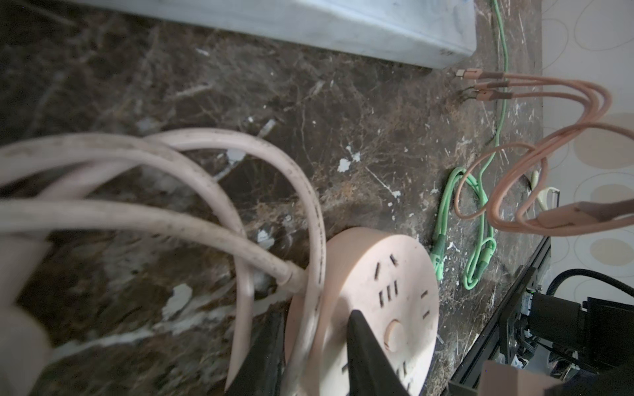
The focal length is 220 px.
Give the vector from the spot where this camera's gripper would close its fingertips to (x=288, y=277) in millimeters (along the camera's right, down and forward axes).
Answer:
(-10, -19, 1)

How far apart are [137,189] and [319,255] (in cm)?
7.0

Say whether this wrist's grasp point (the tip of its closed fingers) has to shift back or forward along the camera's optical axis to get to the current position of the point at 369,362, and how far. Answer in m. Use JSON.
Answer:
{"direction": "back", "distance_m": 0.029}

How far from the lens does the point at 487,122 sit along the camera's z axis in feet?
0.917

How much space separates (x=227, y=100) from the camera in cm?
9.3

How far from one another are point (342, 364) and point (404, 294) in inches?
1.86

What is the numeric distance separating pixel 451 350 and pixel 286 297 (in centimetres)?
22.0

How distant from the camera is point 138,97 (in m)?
0.076

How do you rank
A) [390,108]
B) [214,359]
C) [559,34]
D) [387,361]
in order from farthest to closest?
[559,34] > [390,108] > [214,359] > [387,361]

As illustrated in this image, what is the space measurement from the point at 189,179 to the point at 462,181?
24.0 centimetres

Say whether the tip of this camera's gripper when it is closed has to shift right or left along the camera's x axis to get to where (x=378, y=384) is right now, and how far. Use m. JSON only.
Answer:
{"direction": "right", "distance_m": 0.018}

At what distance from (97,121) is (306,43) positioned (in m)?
0.091

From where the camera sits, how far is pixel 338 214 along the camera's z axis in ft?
0.432

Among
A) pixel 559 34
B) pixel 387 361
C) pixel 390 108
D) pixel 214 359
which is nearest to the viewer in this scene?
pixel 387 361

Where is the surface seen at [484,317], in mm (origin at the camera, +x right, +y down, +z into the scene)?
(220, 144, 285)

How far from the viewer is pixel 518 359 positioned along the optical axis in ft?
1.091

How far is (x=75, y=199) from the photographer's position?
0.203 ft

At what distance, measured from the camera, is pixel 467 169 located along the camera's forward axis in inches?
9.39

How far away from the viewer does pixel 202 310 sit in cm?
8.9

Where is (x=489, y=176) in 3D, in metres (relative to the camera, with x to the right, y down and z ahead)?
(0.230, -0.027, 0.288)

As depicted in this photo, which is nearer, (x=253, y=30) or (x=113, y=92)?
(x=113, y=92)

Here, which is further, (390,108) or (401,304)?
(390,108)

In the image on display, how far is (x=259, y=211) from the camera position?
0.102m

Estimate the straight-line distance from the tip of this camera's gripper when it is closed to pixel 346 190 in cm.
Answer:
7.2

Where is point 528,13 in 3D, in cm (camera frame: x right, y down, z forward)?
(37.8, -30.4, 38.9)

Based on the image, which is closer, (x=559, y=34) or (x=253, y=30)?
(x=253, y=30)

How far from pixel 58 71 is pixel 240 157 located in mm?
56
